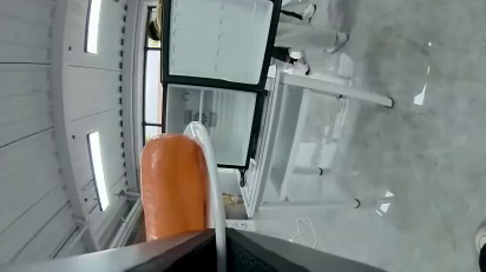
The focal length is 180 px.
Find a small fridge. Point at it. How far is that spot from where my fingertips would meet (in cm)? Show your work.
Where the fingertips would meet: at (209, 227), depth ~ 10.7 cm
Small fridge: at (219, 31), depth ~ 63.2 cm
Forward = object depth - fingertip depth = 63.2 - 10.7 = 52.5 cm
Right of the fingertips ~ 0.6 cm
Down from the fingertips ~ -49.6 cm
Distance = sqrt(forward**2 + right**2 + down**2) = sqrt(52.5**2 + 0.6**2 + (-49.6)**2) = 72.2 cm
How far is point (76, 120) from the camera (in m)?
2.10
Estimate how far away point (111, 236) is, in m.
2.92
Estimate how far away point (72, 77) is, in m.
1.90
